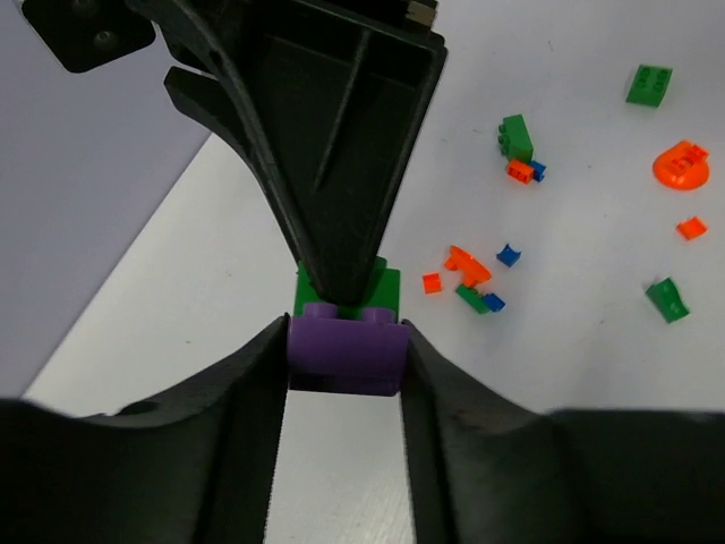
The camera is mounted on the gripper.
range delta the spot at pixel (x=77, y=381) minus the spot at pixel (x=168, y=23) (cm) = 33
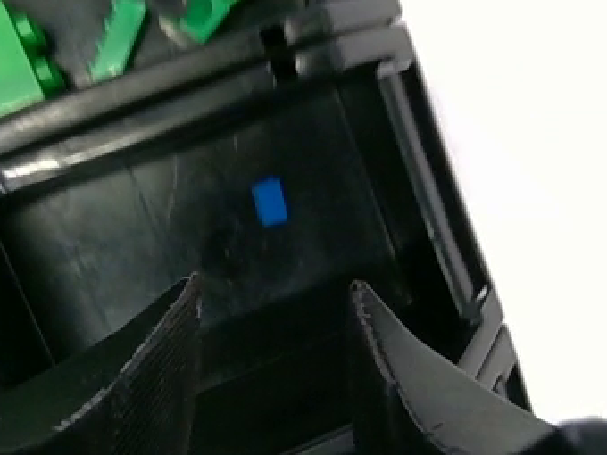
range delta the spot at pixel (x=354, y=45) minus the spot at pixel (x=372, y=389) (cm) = 11
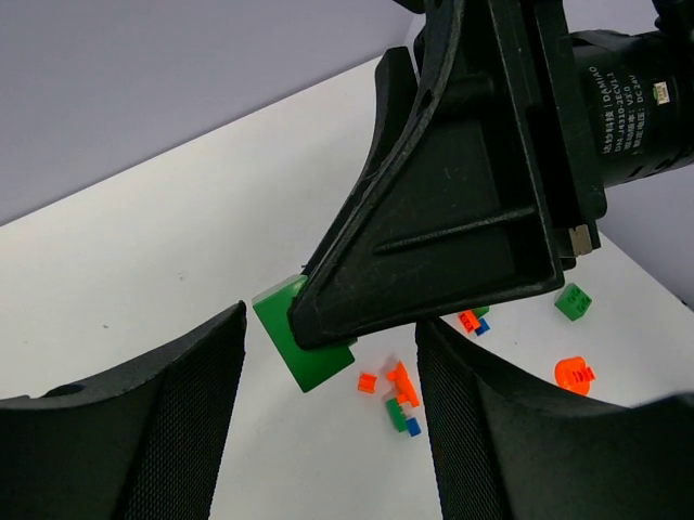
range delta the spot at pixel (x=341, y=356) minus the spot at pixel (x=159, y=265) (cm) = -30
